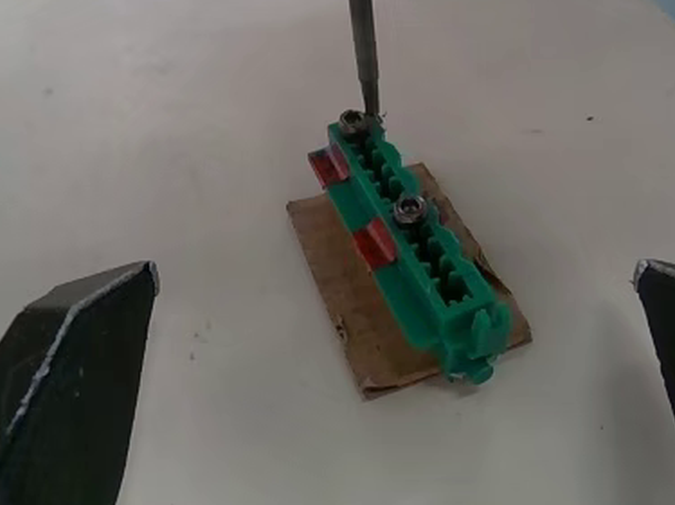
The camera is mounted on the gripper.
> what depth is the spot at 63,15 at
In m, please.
Around 0.17 m
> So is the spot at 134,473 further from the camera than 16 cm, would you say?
No
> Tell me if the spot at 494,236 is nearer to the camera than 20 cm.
Yes
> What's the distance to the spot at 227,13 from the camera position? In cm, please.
Around 17 cm
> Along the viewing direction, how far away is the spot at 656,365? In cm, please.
Around 10 cm
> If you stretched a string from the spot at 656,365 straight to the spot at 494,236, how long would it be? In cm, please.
Around 3 cm
